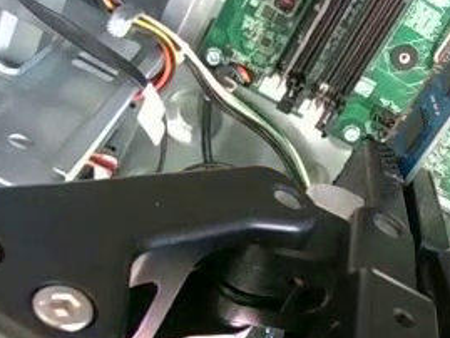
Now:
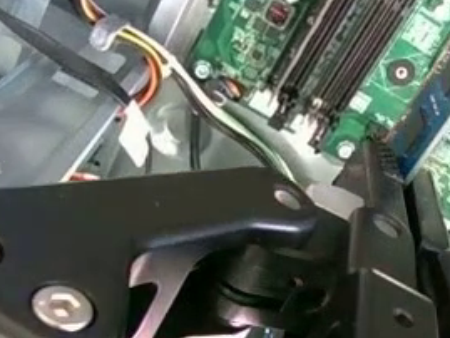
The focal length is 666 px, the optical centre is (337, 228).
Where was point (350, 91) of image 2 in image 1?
[355, 76]
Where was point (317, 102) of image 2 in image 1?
[323, 87]
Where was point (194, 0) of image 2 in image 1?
out of view
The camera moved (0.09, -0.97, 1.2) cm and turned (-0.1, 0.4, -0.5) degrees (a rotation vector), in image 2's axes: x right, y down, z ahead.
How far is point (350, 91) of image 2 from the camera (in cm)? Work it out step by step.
In image 1: (355, 76)
Lens distortion: small
Without the rotation = (355, 76) rotated by (0.1, -0.4, 0.5) degrees = (352, 75)
Disparity in y = 75 - 91 = -16 px
Pixels from centre = 75 - 228 = -153 px
Depth = (focal length * move down - pixels from centre * move ahead) / disparity = (666 * (-0.97) - (-153) * 1.2) / (-16) = (-646.02 - (-183.6)) / (-16) = -462.42 / (-16) = 28.9 cm
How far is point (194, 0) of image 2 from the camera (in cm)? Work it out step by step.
In image 1: out of view, so can't triangulate
Depth ~ 27.7 cm
